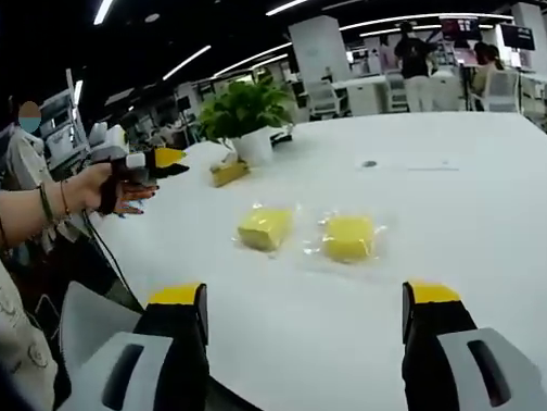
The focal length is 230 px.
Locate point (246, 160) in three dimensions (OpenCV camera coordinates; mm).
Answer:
(-101, -166, 839)

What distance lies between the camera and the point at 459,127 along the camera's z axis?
1.950 ft

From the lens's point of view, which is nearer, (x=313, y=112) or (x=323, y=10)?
(x=313, y=112)

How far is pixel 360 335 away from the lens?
230mm

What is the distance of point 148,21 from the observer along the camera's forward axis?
7.372 feet

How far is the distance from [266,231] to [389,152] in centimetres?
45.3

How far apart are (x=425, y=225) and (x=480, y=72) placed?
7.966 ft

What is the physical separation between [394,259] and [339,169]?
1.204ft

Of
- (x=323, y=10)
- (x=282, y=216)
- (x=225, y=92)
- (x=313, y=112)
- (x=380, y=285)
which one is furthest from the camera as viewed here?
(x=323, y=10)

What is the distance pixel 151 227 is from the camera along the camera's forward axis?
0.702m

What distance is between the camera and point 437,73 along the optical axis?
2.129m

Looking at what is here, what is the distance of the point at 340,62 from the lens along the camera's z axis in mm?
4702

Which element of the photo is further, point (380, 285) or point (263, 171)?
point (263, 171)

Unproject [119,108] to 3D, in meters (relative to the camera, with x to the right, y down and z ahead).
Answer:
(-4.095, -2.342, 4.577)

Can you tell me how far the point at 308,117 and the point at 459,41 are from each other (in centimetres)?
287.0

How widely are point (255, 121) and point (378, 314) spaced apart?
71.6 centimetres

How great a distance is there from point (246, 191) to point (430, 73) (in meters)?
2.815

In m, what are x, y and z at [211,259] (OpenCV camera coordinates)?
(-0.133, 0.113, 0.462)

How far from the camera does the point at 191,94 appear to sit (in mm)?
5115

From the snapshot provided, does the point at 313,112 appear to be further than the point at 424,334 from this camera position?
Yes

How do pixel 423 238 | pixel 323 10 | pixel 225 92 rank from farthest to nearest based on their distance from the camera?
pixel 323 10 > pixel 225 92 > pixel 423 238

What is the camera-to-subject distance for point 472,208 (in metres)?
0.304

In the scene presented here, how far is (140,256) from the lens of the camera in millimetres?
567
